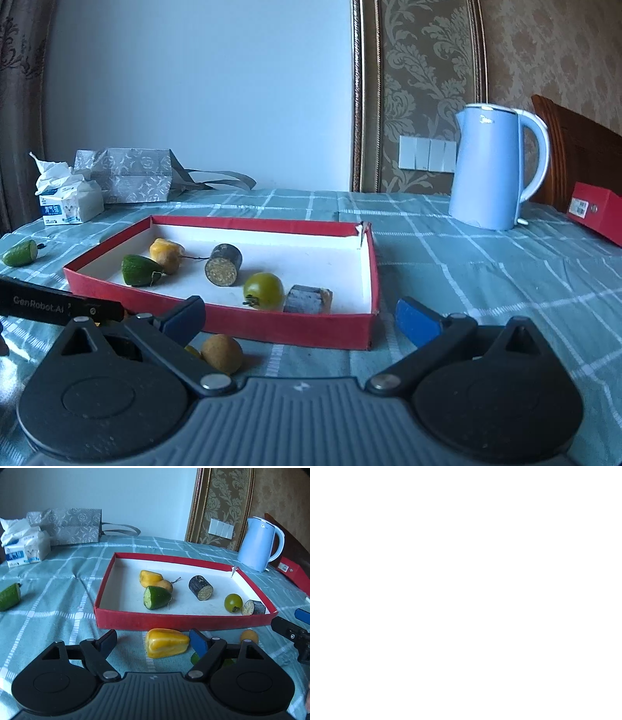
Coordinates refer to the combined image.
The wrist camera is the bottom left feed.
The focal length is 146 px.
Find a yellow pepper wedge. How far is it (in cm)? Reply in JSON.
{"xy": [166, 642], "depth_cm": 14.1}
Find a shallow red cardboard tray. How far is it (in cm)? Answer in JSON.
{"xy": [182, 621], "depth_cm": 17.0}
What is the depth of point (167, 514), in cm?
65.1
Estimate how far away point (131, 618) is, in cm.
16.0
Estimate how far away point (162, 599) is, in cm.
20.3
